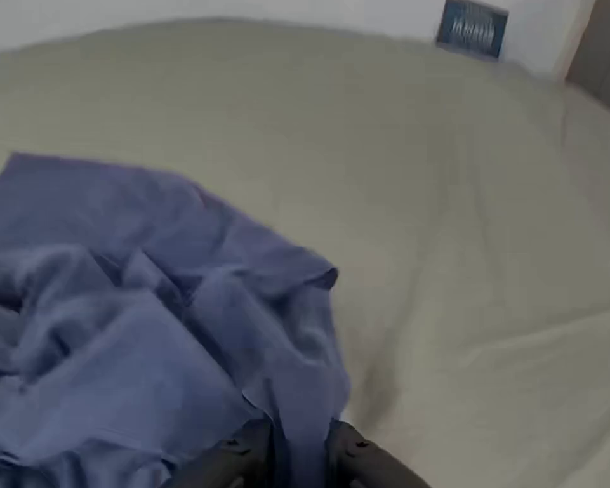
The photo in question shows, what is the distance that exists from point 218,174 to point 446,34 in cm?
79.8

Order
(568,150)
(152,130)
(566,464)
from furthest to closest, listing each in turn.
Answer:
(568,150) → (152,130) → (566,464)

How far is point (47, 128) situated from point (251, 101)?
0.822 ft

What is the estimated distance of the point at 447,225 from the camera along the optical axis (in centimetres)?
27.9

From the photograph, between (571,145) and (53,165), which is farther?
(571,145)

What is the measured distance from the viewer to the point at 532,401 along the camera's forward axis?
0.186m

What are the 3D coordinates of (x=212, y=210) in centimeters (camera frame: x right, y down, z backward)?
(-6.7, -2.5, -25.6)

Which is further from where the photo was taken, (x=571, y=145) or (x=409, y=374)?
(x=571, y=145)

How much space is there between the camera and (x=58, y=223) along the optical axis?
0.235m

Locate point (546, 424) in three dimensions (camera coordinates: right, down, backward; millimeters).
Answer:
(154, 111, -176)

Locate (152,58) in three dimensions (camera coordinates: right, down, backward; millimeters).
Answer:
(-248, -308, -513)

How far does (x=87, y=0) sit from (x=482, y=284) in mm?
1057

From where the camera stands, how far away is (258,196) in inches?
11.19

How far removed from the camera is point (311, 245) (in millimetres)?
254

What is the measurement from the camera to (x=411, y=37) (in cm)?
79.2

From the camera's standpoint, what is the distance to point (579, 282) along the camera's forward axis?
25.1cm

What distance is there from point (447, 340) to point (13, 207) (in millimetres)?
356

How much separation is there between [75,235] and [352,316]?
0.202m

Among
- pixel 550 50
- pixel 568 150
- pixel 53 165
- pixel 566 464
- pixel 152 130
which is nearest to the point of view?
pixel 566 464

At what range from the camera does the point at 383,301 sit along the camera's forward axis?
228 mm

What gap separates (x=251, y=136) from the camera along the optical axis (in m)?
0.344

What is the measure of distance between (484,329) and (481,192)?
15.0cm

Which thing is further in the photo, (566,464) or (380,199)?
(380,199)
